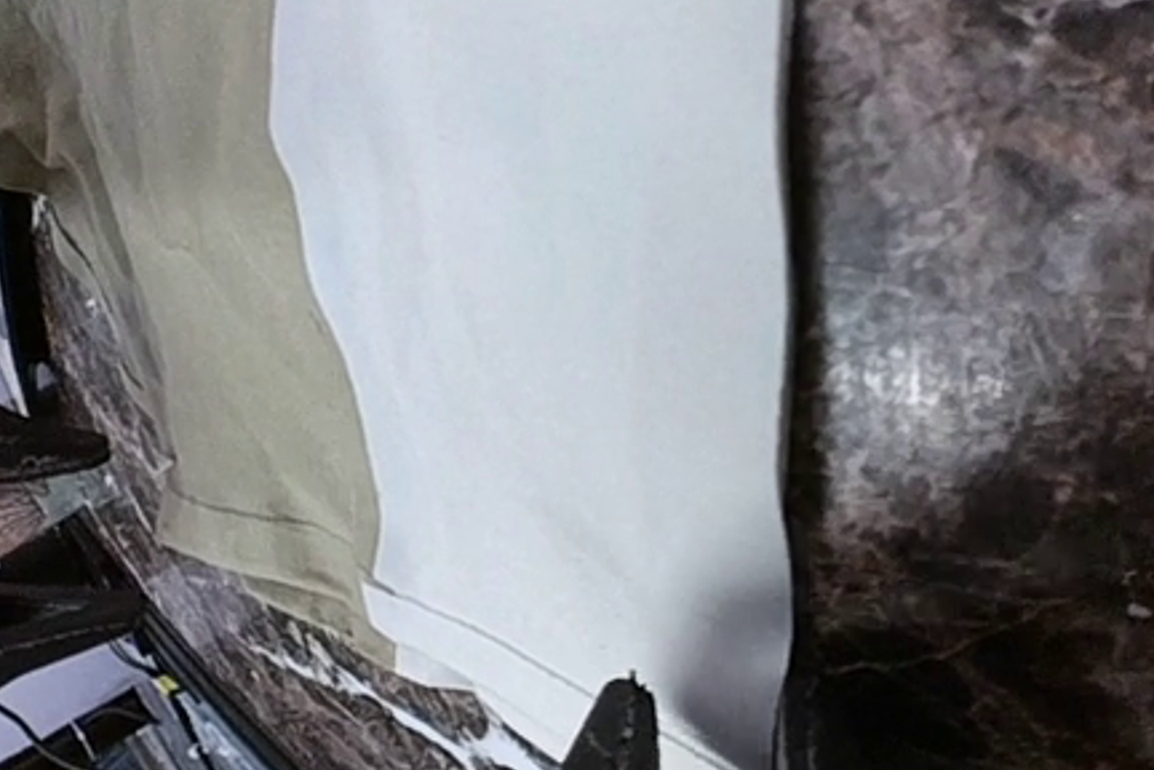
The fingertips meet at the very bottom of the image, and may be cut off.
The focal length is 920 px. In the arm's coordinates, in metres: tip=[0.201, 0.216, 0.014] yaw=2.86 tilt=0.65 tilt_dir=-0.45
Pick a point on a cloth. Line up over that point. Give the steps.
Cloth: at (372, 22)
Going straight down, the gripper lands at: (756, 721)
Offset right in the image ≈ -0.045 m
Offset up in the image ≈ 0.077 m
Image right, in the arm's axes = (cos(yaw), sin(yaw)) = (cos(2.86), sin(2.86)) = (-0.961, 0.278)
Image up, in the arm's axes = (-sin(yaw), cos(yaw)) = (-0.278, -0.961)
Move = offset right × image right + offset up × image up = -0.045 × (-0.961, 0.278) + 0.077 × (-0.278, -0.961) = (0.022, -0.087) m
Goal = tip + move = (0.201, 0.216) + (0.022, -0.087) = (0.223, 0.129) m
Distance to move = √(0.022² + (-0.087)²) = 0.090 m
Lined up to begin with (within 0.02 m)? 0.090 ≥ 0.02, so no
